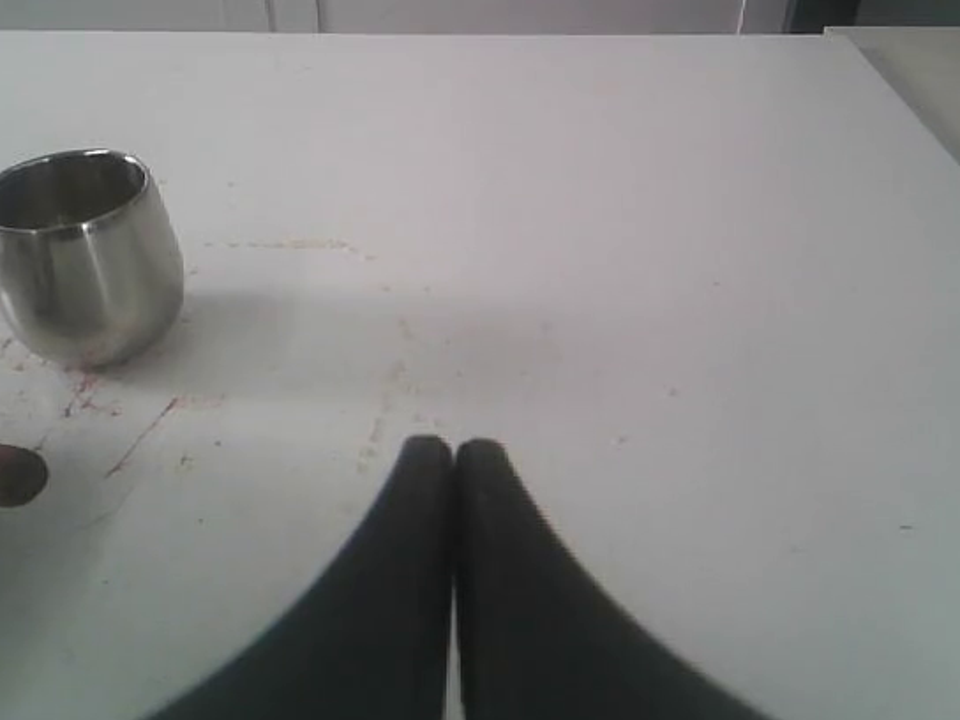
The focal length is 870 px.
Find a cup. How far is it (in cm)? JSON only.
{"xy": [82, 253], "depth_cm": 34.6}
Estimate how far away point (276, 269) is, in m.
0.46
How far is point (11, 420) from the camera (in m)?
0.37
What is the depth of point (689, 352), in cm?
40.3
